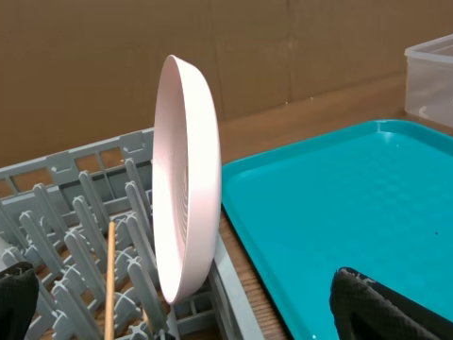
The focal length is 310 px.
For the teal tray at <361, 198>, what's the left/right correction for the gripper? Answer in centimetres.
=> 20.0 centimetres to the right
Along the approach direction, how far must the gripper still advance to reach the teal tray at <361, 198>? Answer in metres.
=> 0.226 metres
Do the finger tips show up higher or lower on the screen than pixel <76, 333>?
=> higher
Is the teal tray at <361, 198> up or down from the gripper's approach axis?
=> down
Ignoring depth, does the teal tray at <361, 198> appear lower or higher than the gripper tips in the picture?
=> higher
